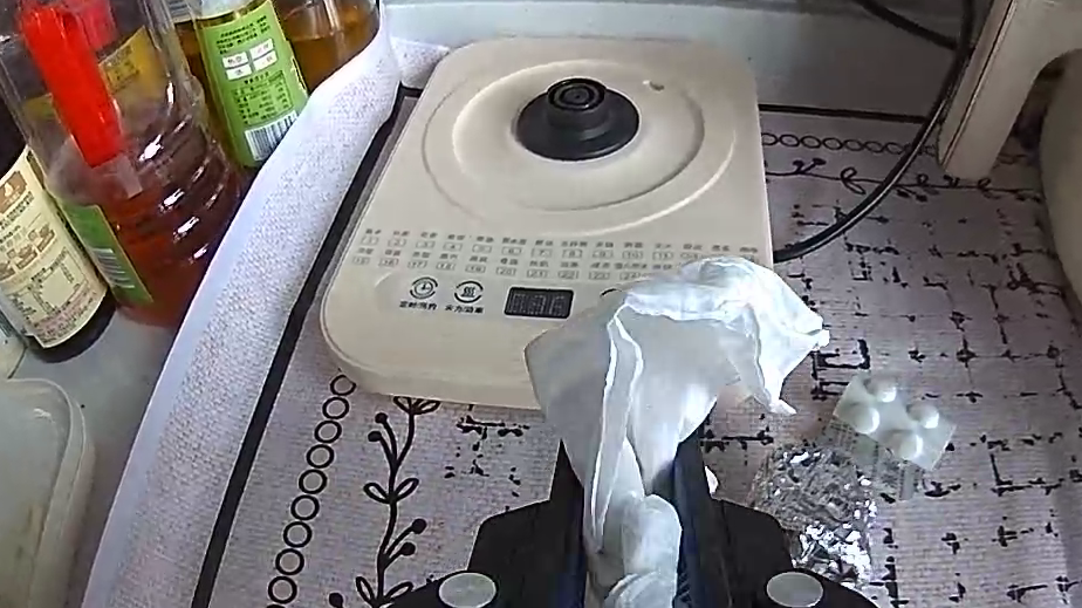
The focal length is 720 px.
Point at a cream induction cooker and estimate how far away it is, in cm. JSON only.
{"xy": [548, 176], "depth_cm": 30.8}
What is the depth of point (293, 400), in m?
0.263
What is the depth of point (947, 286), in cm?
29.9
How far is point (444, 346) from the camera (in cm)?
24.7
